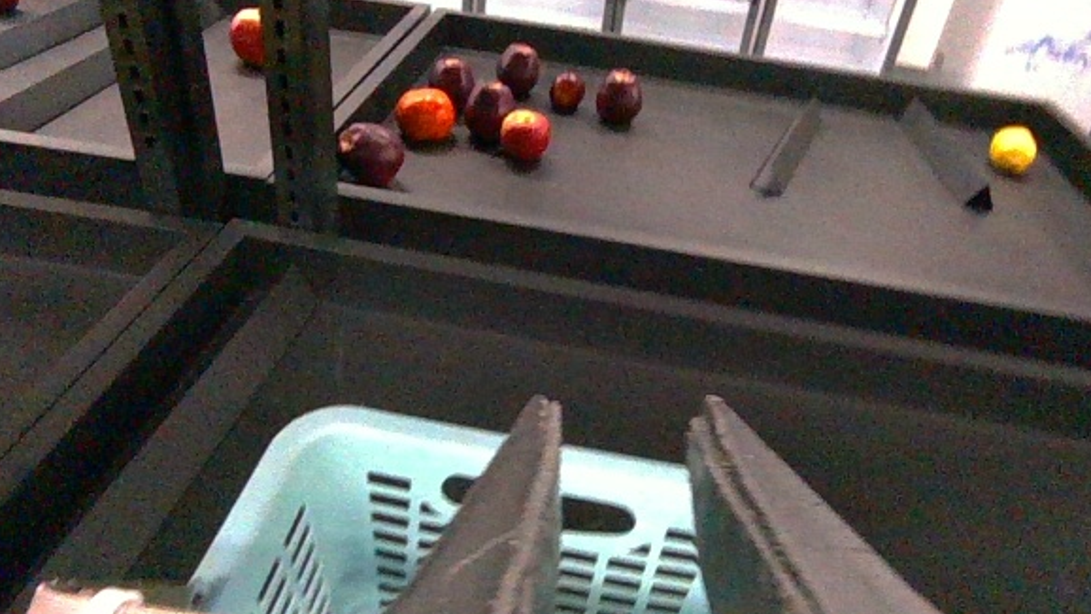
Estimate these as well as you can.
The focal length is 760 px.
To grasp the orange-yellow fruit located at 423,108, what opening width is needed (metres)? approx. 0.092 m
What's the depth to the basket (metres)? approx. 0.438 m
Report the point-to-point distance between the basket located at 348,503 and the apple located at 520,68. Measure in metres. approx. 0.983 m
